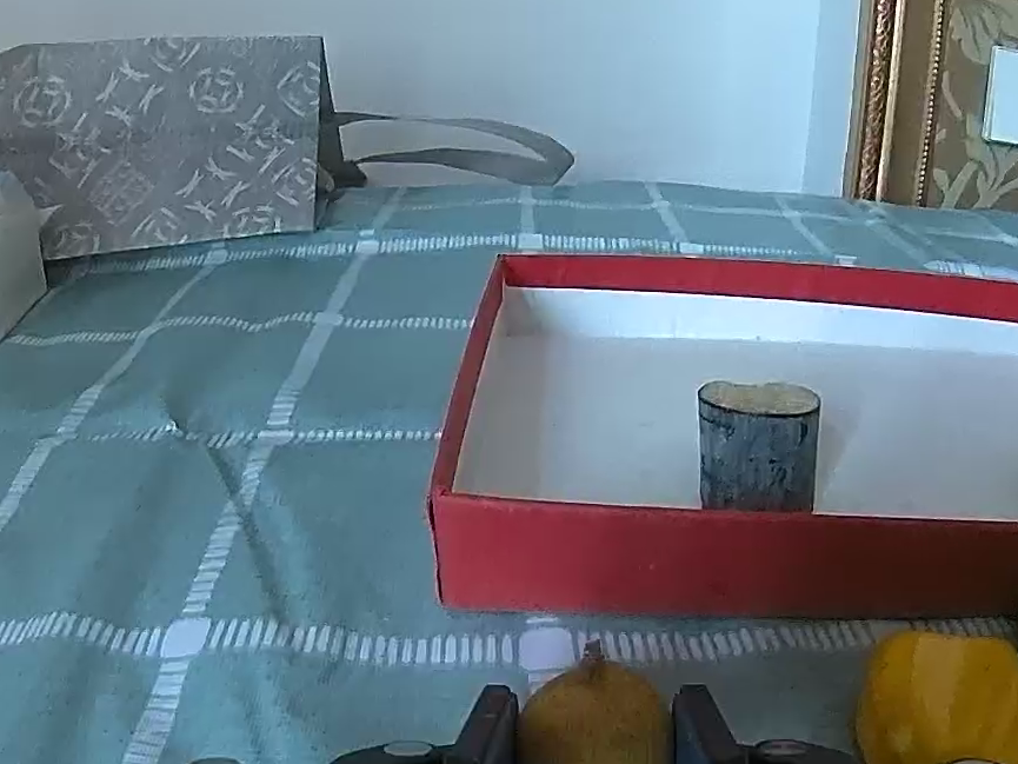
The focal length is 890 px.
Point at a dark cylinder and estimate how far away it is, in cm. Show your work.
Position in the image: (759, 446)
Endpoints: (699, 445), (817, 447)
Apparent size = √((817 − 699)² + (447 − 445)²) = 118 px
Physical size ≈ 3.3 cm
Distance = focal length × physical size / apparent size = 890 × 3.3 / 118 = 24.9 cm
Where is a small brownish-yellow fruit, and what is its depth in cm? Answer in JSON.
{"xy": [594, 750], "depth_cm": 13.3}
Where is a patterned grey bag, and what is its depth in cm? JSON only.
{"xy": [133, 150], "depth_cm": 42.9}
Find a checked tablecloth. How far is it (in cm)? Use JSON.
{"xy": [15, 538], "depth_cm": 23.0}
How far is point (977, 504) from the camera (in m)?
0.268
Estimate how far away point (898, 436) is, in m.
0.303
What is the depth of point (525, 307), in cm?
35.8
